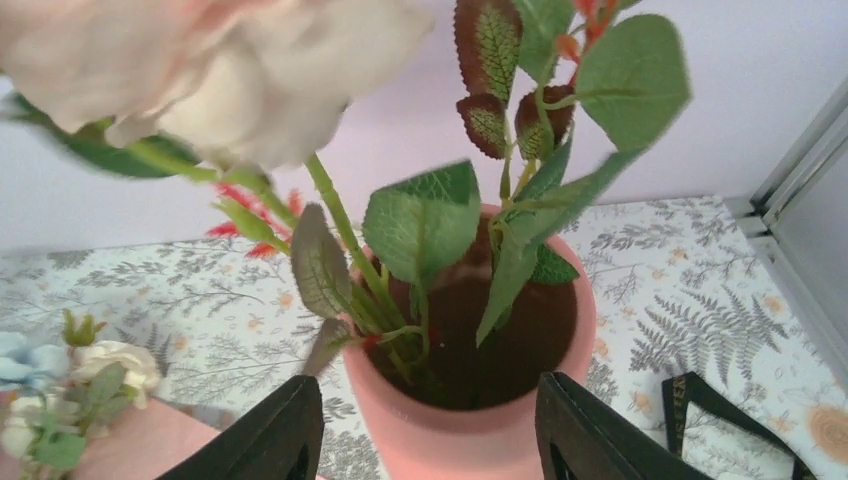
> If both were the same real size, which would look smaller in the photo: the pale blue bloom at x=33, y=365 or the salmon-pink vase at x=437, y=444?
the pale blue bloom
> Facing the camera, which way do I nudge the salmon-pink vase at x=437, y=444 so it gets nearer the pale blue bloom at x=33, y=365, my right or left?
right
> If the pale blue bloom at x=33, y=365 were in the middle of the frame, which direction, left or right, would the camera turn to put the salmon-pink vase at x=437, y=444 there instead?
right
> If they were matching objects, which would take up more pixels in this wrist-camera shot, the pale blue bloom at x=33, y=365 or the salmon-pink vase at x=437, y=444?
the salmon-pink vase
